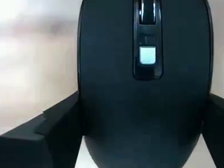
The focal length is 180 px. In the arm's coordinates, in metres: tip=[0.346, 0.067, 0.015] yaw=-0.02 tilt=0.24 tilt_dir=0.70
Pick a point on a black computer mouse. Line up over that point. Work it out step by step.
Black computer mouse: at (144, 77)
Going straight down, the gripper lands at: (141, 99)
Gap right in the image ~ -0.004 m
Gap up in the image ~ 0.019 m
Image right, in the arm's axes = (cos(yaw), sin(yaw)) = (cos(-0.02), sin(-0.02)) = (1.000, -0.020)
Image up, in the arm's axes = (-sin(yaw), cos(yaw)) = (0.020, 1.000)
Move = gap right * image right + gap up * image up = -0.004 * (1.000, -0.020) + 0.019 * (0.020, 1.000) = (-0.004, 0.019) m
Goal = tip + move = (0.346, 0.067) + (-0.004, 0.019) = (0.342, 0.086) m
Length of the move = sqrt((-0.004)**2 + 0.019**2) = 0.019 m
Lined up to begin with (within 0.02 m)? 0.019 < 0.02, so yes
